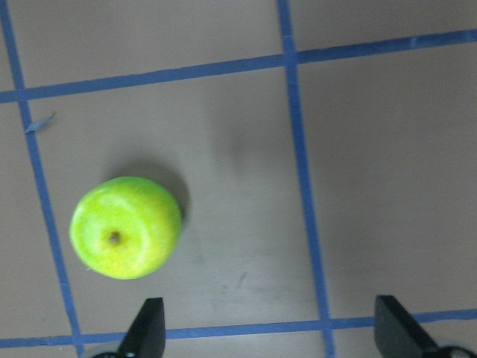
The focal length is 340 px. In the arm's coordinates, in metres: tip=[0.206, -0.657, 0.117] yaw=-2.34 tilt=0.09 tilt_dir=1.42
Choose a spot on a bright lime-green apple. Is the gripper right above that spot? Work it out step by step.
Bright lime-green apple: pixel (124, 229)
Spot straight below the gripper: (266, 228)
Error right in the image ≈ -0.105 m
Error up in the image ≈ 0.007 m
Image right, in the arm's axes = (cos(yaw), sin(yaw)) = (cos(-2.34), sin(-2.34)) = (-0.696, -0.718)
Image up, in the arm's axes = (-sin(yaw), cos(yaw)) = (0.718, -0.696)
Move = error right × image right + error up × image up = -0.105 × (-0.696, -0.718) + 0.007 × (0.718, -0.696) = (0.078, 0.071) m
Target = tip + move = (0.206, -0.657) + (0.078, 0.071) = (0.284, -0.586) m
Distance to move = √(0.078² + 0.071²) = 0.105 m
Lined up (within 0.02 m)? 0.105 ≥ 0.02, so no
